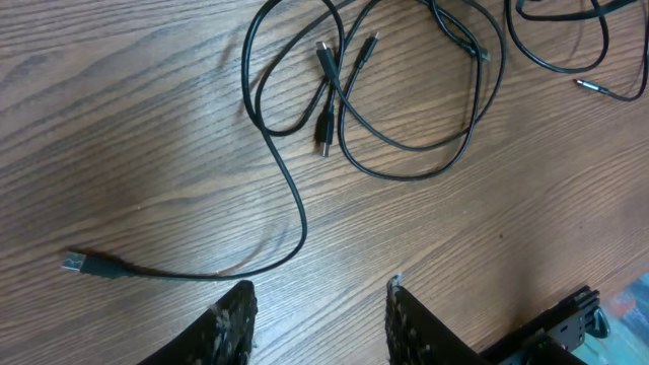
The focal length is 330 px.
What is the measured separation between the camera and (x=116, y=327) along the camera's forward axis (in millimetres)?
279

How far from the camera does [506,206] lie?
1.379 feet

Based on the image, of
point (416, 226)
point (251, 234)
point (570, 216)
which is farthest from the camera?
point (570, 216)

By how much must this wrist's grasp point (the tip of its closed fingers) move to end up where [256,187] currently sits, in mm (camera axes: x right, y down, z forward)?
(-62, -30, 202)

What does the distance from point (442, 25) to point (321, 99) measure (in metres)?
0.146

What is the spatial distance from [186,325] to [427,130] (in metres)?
0.307

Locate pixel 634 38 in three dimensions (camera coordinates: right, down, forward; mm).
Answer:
(415, -195, 439)

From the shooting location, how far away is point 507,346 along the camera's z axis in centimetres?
46.9

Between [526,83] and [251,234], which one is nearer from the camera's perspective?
[251,234]

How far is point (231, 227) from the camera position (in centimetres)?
29.7

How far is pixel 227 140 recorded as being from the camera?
279 millimetres

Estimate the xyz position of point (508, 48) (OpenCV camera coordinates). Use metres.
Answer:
(0.206, -0.152, 0.367)

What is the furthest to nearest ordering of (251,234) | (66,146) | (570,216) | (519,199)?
(570,216), (519,199), (251,234), (66,146)

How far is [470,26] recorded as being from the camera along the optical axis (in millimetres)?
342

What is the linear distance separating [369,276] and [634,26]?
0.482 m

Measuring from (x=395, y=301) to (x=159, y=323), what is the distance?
28.3 centimetres

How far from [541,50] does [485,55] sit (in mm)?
90

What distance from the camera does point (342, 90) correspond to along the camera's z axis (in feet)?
1.008

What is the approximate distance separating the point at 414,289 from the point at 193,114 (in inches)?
12.18

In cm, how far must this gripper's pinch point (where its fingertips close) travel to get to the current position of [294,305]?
26.2

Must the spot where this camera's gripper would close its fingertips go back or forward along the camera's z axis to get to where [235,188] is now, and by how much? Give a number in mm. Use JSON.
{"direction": "forward", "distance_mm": 195}

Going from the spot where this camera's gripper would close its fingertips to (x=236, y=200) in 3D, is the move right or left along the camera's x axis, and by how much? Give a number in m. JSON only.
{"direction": "left", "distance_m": 0.078}

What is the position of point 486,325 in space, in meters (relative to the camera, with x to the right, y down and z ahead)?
(0.225, 0.200, 0.458)

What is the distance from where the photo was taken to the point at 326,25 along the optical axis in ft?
0.947

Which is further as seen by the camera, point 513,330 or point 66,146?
point 513,330

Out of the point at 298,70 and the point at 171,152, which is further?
the point at 298,70

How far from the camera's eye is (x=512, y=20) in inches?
14.21
